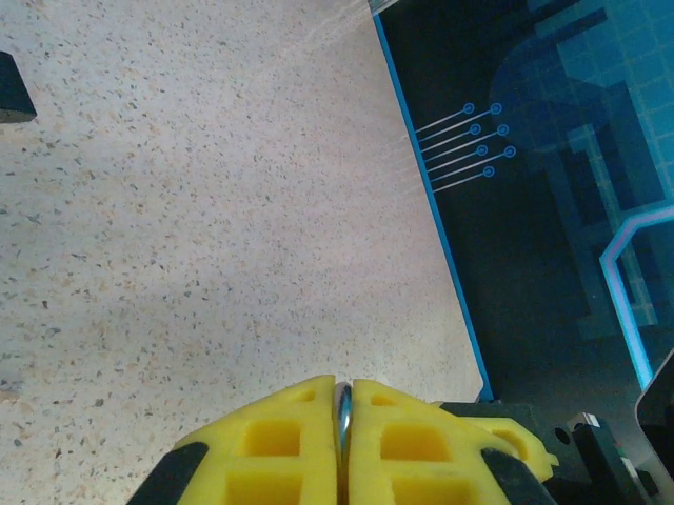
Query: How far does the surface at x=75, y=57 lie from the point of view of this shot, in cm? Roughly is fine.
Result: 21 cm.
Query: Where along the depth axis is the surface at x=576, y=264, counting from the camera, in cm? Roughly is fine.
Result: 61 cm.
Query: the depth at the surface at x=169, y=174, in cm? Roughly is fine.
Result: 24 cm.
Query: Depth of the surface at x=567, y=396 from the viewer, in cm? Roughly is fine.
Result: 63 cm.
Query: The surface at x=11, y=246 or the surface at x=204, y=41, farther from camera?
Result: The surface at x=204, y=41.
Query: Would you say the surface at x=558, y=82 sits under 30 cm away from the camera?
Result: No.
